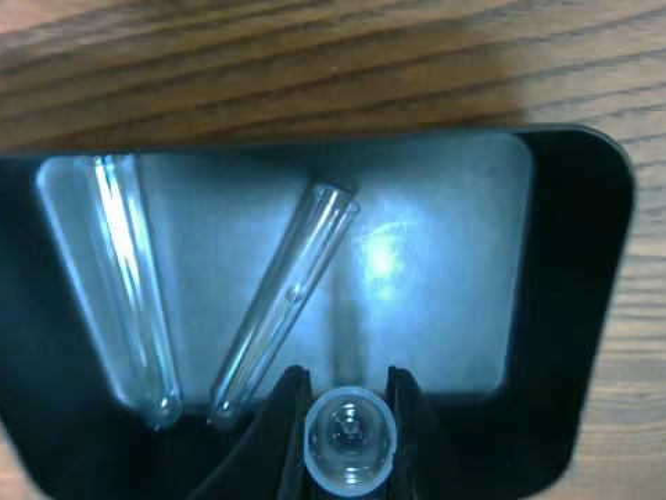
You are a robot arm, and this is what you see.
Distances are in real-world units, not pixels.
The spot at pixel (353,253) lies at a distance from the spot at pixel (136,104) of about 8.2 cm.
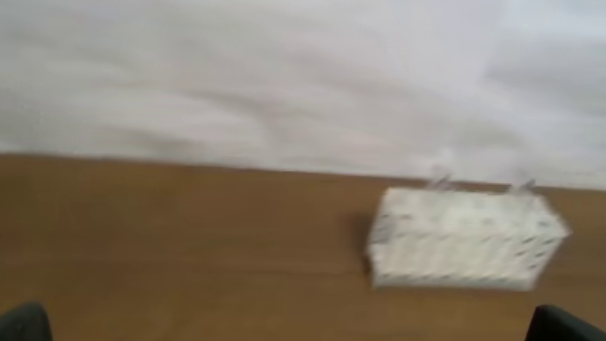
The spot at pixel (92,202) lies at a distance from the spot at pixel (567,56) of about 58.8 cm.
